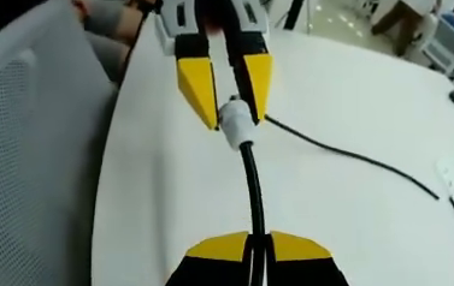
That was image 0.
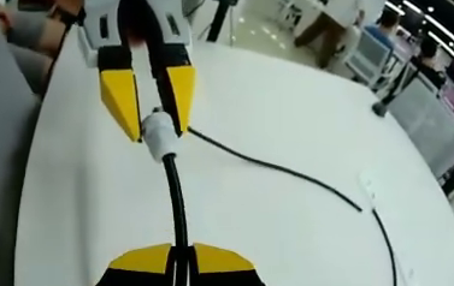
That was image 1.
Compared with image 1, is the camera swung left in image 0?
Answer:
Yes.
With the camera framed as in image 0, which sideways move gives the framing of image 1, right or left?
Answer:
Right.
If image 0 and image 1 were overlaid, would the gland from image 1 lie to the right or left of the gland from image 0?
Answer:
Left.
